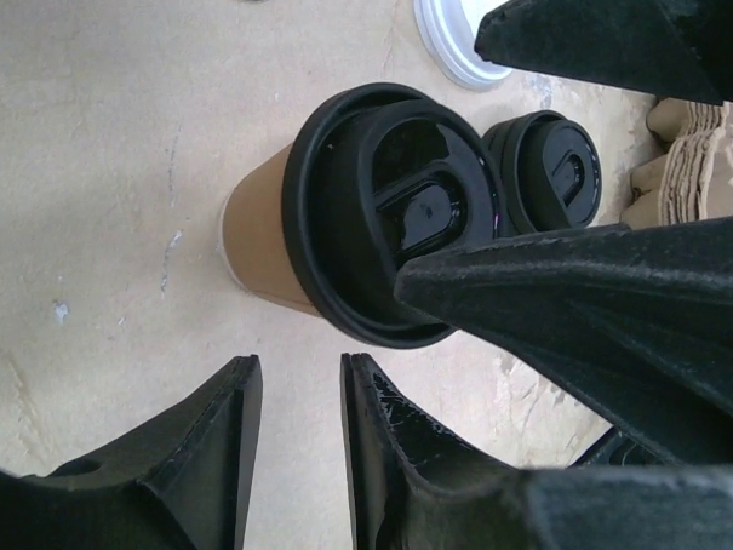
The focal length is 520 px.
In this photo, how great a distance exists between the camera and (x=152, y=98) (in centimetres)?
21.5

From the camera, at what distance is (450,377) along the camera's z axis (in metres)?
0.326

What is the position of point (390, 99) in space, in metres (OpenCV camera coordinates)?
(0.007, -0.057, 0.172)

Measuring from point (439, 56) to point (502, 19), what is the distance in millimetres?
176

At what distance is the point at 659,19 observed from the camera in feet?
0.464

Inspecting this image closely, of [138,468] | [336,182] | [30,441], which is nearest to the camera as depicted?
[138,468]

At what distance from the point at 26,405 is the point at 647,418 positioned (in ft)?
0.653

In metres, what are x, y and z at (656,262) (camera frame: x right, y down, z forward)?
(0.043, -0.002, 0.081)

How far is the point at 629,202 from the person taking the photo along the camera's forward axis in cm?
47.3

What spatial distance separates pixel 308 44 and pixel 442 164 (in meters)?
0.143

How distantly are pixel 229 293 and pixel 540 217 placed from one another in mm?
197

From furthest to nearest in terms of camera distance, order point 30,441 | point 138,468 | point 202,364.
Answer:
1. point 202,364
2. point 30,441
3. point 138,468

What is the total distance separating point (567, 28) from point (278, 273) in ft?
0.371

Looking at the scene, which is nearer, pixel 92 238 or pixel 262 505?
pixel 92 238

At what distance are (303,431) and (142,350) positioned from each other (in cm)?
9.1

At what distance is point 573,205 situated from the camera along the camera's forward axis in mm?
338

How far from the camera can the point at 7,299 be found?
7.11 inches

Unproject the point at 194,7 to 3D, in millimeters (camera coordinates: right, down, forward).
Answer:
(-77, -120, 228)

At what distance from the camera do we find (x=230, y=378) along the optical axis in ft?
0.384

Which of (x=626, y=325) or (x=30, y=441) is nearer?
(x=626, y=325)

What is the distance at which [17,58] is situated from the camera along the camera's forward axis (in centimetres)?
18.4

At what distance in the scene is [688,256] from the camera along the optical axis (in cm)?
7.8

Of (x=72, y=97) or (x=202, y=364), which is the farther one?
(x=202, y=364)
